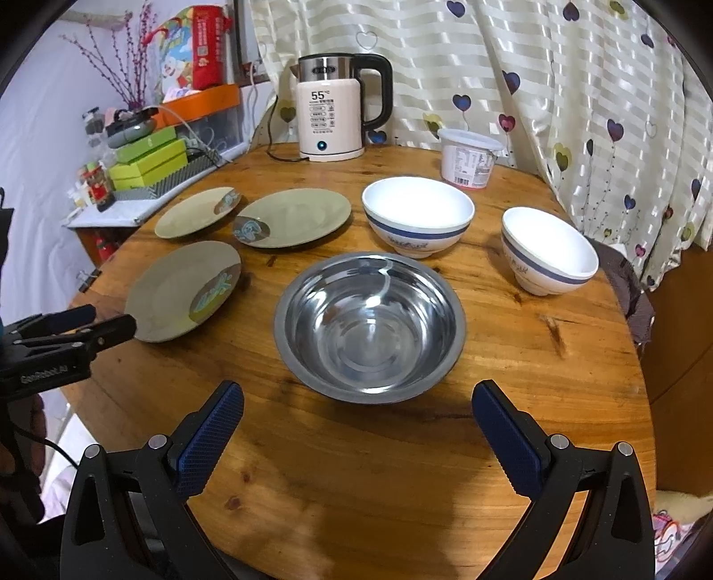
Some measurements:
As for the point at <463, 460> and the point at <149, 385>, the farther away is the point at <149, 385>.
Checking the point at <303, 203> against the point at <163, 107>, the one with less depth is the point at <303, 203>.
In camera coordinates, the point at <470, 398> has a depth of 6.9 in.
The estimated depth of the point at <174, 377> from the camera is 7.5 in.
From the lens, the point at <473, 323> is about 8.7 in away.
